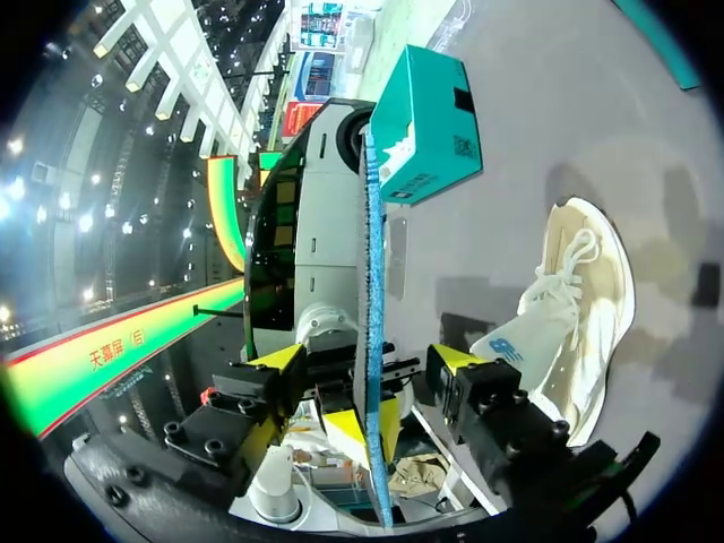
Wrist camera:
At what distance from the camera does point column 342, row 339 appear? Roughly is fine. 0.23 m
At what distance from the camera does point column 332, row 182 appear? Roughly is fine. 2.61 m
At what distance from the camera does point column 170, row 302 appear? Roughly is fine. 4.70 m
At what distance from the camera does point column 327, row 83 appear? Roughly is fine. 5.75 m
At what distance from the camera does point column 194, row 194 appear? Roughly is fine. 5.48 m
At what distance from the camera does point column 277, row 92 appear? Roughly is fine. 6.22 m
